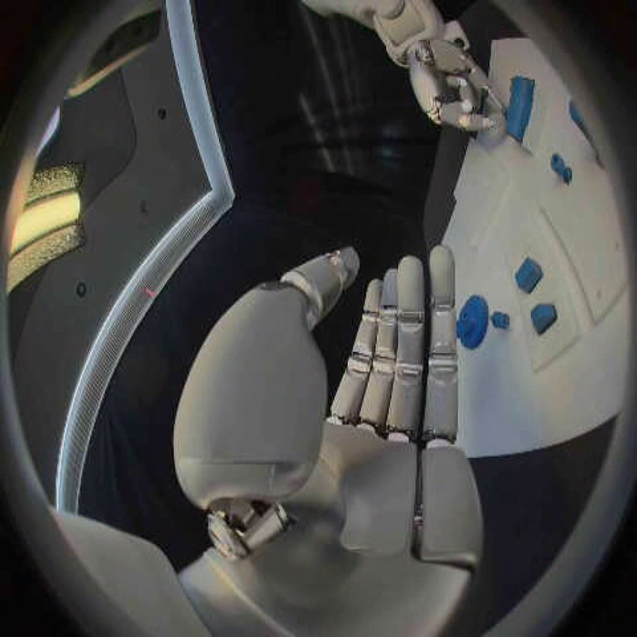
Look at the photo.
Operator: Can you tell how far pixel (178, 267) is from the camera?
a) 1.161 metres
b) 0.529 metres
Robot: a) 1.161 metres
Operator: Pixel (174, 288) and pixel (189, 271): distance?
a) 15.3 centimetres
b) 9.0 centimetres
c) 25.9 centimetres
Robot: a) 15.3 centimetres
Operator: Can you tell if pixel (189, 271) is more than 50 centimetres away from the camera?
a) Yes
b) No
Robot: a) Yes
